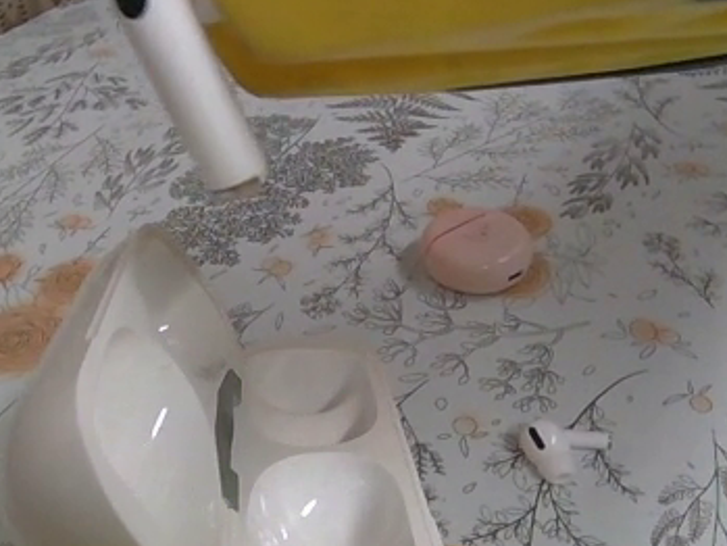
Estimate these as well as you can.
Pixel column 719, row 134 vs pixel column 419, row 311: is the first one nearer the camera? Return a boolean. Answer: False
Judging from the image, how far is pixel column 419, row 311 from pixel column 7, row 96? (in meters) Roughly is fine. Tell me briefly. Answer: I'd say 0.35m.
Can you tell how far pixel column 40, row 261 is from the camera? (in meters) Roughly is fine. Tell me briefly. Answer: It's about 0.39m away.
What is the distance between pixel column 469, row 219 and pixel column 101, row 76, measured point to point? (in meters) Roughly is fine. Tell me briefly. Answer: About 0.32m apart.
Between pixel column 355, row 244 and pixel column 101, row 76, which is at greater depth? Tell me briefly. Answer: Probably pixel column 101, row 76.
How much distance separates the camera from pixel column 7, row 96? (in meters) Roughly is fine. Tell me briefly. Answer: 0.53m, roughly.
